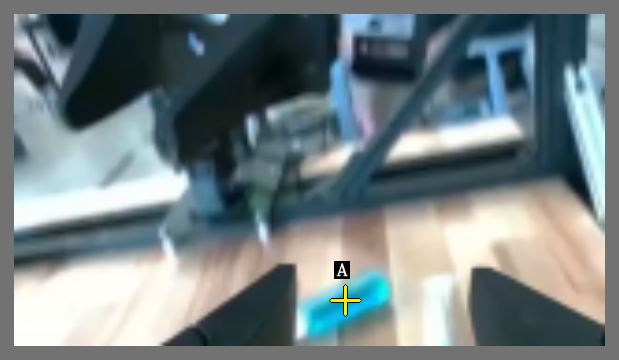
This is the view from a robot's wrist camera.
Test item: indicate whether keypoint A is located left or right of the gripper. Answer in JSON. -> {"value": "left"}
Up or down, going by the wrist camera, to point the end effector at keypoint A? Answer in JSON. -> {"value": "down"}
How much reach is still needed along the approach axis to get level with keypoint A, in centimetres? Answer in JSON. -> {"value_cm": 22.4}
